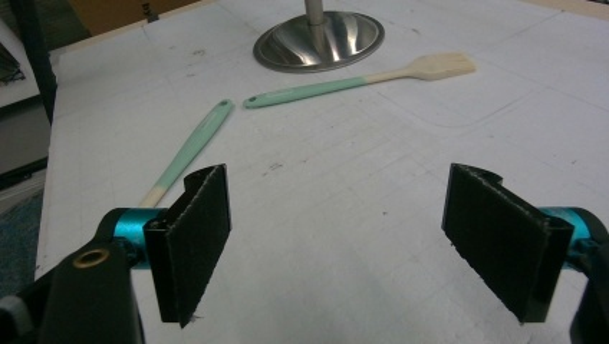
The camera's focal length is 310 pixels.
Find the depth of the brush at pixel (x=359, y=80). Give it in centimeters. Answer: 27.6 cm
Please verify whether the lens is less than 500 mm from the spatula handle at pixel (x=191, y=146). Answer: Yes
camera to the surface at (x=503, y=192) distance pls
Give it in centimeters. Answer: 7.8 cm
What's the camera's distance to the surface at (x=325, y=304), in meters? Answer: 0.152 m
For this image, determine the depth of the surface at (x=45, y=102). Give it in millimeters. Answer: 361 mm
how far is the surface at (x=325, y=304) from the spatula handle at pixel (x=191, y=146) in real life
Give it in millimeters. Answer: 162 mm
